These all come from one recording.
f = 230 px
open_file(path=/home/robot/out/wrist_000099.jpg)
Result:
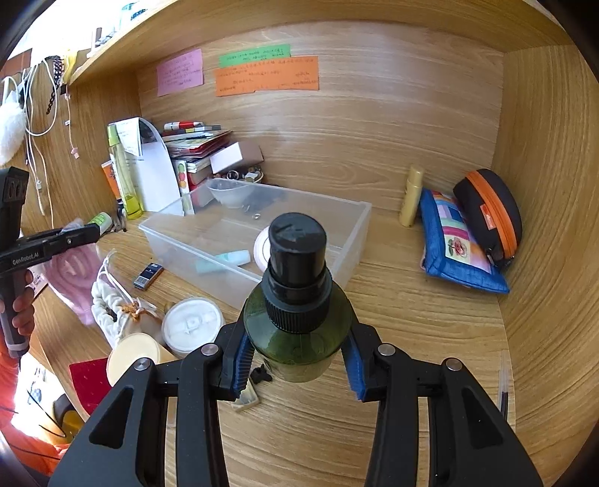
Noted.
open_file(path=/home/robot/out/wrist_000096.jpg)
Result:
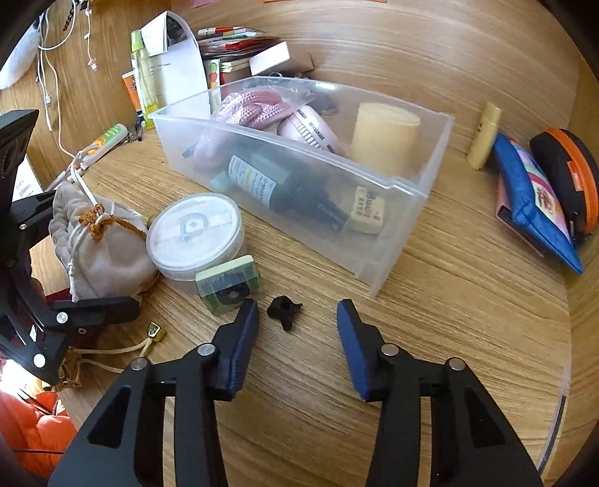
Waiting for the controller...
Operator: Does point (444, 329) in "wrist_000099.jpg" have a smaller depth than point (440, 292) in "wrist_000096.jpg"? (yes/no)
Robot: No
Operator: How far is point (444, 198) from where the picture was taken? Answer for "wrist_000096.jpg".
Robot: 0.196 metres
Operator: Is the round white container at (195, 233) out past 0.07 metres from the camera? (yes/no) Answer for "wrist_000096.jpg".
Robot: Yes
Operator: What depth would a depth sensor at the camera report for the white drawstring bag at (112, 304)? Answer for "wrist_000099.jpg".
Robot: 0.153 metres
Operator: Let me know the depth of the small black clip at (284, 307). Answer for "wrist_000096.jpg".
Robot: 0.124 metres
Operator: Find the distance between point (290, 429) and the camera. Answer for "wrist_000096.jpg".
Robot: 0.087 metres
